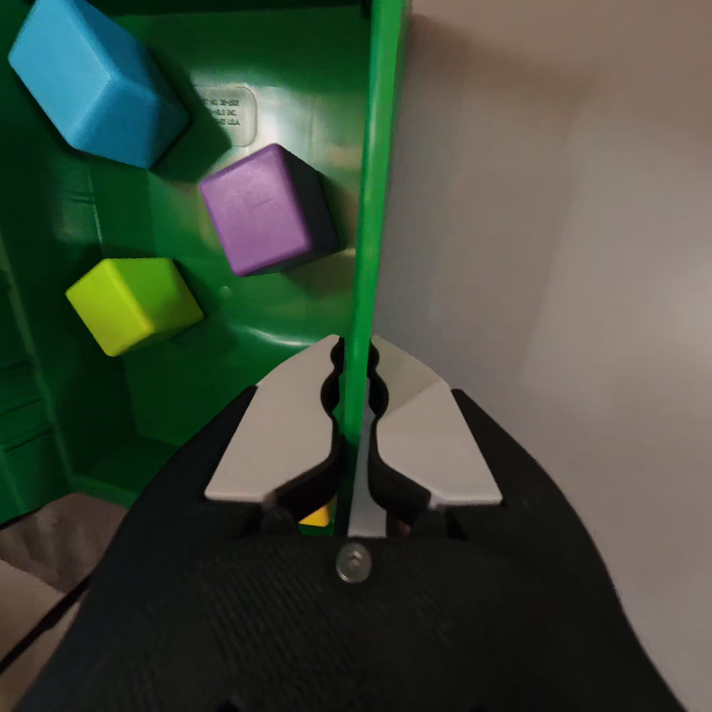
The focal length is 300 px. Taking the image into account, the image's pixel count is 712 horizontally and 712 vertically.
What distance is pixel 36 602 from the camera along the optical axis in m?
2.162

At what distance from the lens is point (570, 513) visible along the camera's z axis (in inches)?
2.45

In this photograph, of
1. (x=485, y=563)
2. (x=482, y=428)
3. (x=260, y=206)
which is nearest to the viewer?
(x=485, y=563)

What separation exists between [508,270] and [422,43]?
10.6cm

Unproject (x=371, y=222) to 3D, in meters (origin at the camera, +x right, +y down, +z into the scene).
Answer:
(0.004, -0.033, 0.074)

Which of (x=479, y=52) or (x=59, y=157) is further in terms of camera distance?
(x=59, y=157)

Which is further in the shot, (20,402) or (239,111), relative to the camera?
(20,402)

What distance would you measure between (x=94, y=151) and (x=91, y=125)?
0.040 ft

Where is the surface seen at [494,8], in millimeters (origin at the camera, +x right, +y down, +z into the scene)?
(56, -141, 121)

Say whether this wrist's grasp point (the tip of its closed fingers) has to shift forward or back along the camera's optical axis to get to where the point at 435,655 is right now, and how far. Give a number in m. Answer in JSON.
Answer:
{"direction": "back", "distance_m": 0.105}

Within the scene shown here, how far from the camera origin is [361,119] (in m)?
0.135

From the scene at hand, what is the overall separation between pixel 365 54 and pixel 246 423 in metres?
0.159

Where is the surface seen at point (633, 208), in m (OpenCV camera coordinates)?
(0.122, -0.065, 0.131)

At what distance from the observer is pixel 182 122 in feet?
0.483

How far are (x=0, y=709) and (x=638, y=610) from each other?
426.2 centimetres

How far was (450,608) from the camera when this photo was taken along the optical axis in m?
0.045

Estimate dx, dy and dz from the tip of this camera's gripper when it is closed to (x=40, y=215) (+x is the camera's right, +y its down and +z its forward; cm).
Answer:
(-17.0, -6.9, 1.6)

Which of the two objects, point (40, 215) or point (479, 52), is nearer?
point (479, 52)

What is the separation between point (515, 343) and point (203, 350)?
188mm

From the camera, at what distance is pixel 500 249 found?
0.487ft

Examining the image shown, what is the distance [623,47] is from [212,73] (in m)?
0.175

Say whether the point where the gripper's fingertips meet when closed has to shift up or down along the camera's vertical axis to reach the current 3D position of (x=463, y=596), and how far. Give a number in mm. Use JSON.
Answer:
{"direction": "down", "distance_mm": 45}

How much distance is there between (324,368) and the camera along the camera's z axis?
0.345ft

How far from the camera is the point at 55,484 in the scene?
7.54 inches

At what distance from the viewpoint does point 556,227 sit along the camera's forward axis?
14.0 centimetres

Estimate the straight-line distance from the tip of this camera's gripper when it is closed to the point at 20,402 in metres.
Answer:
0.195

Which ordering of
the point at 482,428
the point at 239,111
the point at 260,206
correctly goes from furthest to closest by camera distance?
the point at 239,111 → the point at 260,206 → the point at 482,428
